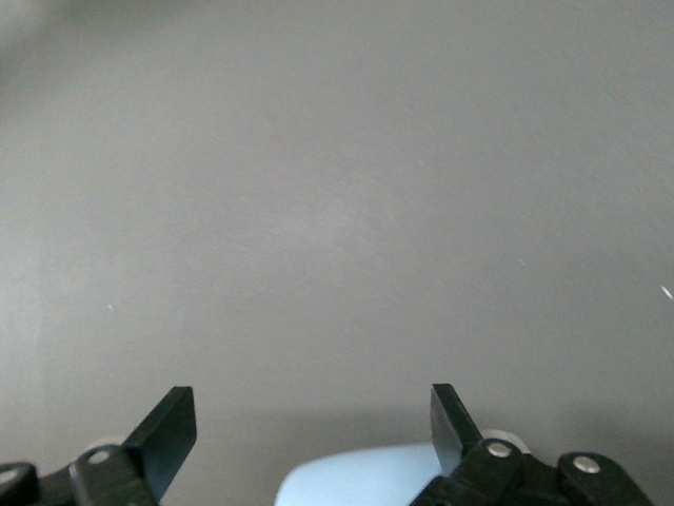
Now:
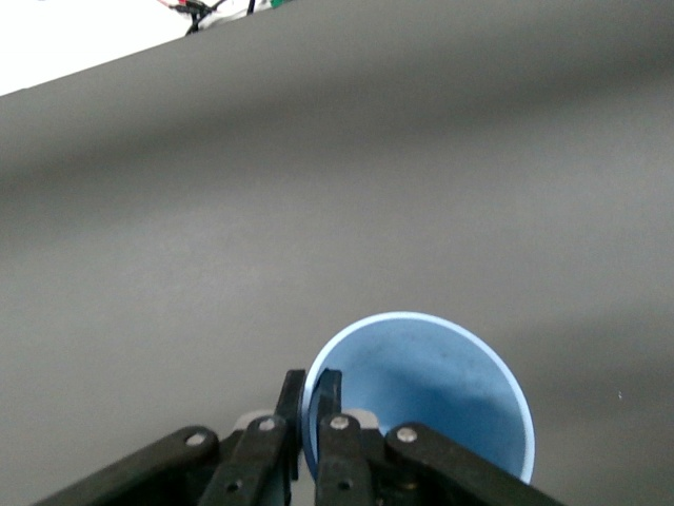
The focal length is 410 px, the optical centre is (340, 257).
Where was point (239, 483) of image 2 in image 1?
on the gripper
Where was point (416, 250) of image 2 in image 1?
[343, 54]
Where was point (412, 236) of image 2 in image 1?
[340, 35]
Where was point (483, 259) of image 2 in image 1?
[436, 52]
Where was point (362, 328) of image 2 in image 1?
moved
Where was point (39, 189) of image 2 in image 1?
[40, 53]
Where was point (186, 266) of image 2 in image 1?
[125, 112]
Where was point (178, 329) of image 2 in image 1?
[112, 181]
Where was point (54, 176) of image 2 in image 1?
[49, 38]
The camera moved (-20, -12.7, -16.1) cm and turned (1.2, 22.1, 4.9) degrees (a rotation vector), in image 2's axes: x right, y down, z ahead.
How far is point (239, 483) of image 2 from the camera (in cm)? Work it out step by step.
Same point in image 1: it moves with the camera, so can't triangulate
Depth ≈ 8.7 cm
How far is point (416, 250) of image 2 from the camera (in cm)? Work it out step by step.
Same point in image 1: (343, 54)
Lens distortion: small
With the camera's turn undone = (343, 54) rotated by (-1.2, -22.1, -4.9) degrees = (159, 56)
Shift in x = 159 - 416 = -257 px
Pixels from centre = 159 - 340 = -181 px
Depth = (focal length · move right - pixels from centre · move ahead) / shift = (410 · (-20) - (-181) · (-16.1)) / (-257) = (-8200 - 2914.1) / (-257) = -11114.1 / (-257) = 43.2 cm
